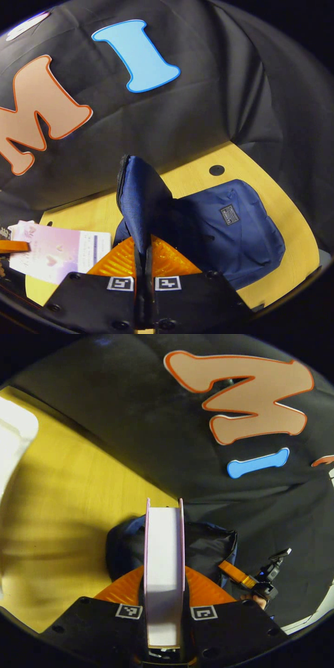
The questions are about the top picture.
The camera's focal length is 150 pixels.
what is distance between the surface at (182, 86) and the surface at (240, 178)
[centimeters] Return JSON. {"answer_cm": 36.7}
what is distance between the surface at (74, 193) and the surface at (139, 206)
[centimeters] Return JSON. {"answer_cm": 53.1}
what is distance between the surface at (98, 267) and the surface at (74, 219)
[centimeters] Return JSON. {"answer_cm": 59.6}
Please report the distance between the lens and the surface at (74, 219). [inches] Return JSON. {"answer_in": 20.4}
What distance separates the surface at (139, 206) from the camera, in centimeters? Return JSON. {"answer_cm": 12.0}
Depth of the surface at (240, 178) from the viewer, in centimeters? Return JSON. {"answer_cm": 44.6}
